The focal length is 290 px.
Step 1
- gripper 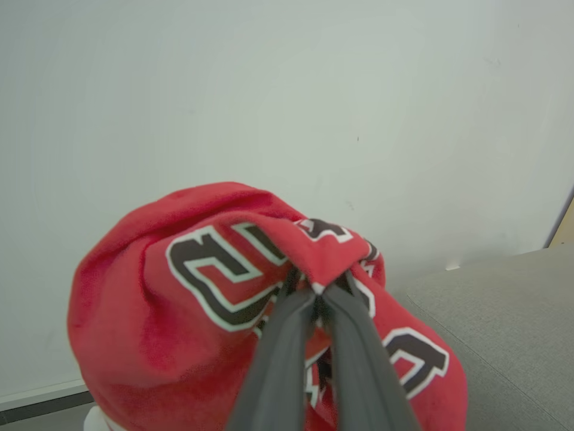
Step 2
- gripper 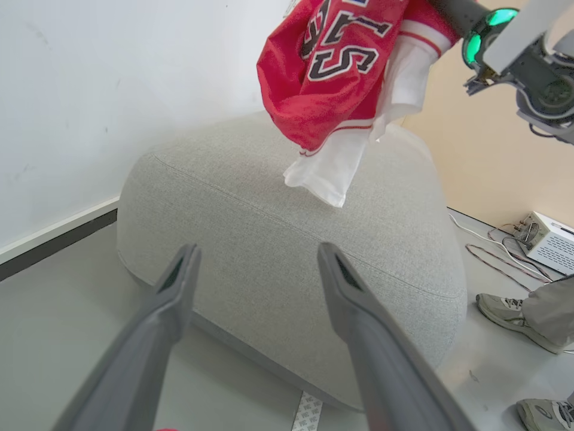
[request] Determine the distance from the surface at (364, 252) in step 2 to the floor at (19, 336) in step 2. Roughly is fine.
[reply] 586 millimetres
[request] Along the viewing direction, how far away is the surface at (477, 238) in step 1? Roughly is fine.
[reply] 1081 millimetres
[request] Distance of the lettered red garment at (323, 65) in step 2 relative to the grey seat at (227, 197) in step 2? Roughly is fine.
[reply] 213 millimetres
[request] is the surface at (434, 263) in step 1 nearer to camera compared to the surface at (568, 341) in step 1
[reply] no
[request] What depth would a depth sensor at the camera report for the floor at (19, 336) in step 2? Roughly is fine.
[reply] 429 millimetres
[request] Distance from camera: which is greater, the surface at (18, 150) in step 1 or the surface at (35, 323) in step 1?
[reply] the surface at (35, 323) in step 1
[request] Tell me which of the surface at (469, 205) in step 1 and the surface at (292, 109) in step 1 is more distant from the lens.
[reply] the surface at (469, 205) in step 1
